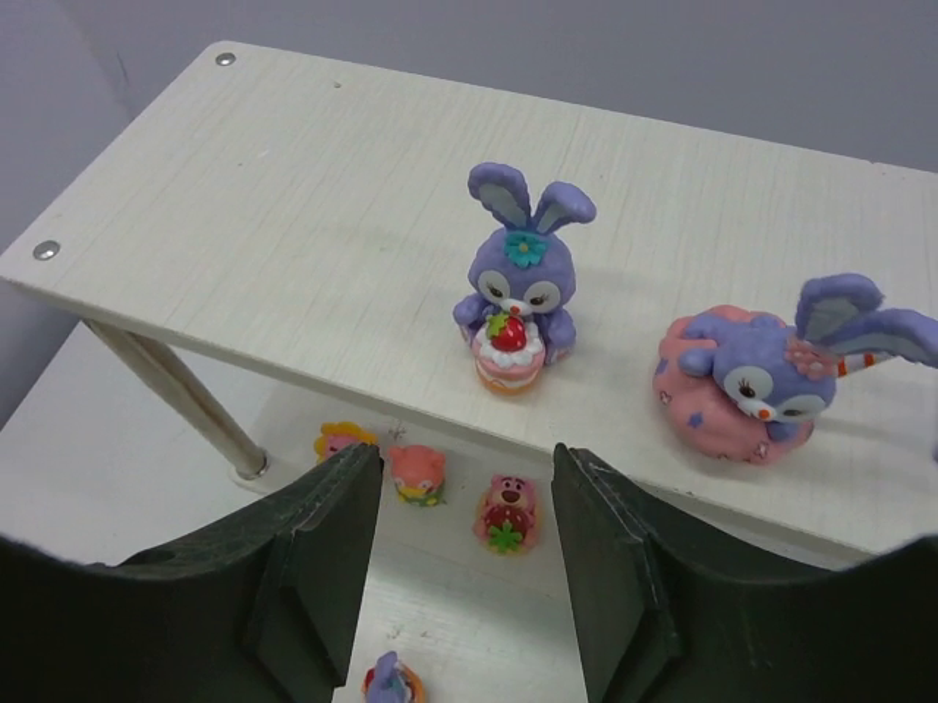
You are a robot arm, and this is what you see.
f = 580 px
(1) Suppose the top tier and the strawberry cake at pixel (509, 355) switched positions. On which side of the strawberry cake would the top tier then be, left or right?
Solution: right
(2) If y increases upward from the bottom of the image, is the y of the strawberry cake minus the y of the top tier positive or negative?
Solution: negative
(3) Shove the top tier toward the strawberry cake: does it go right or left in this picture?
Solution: right
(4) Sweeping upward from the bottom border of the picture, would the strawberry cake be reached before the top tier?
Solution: yes
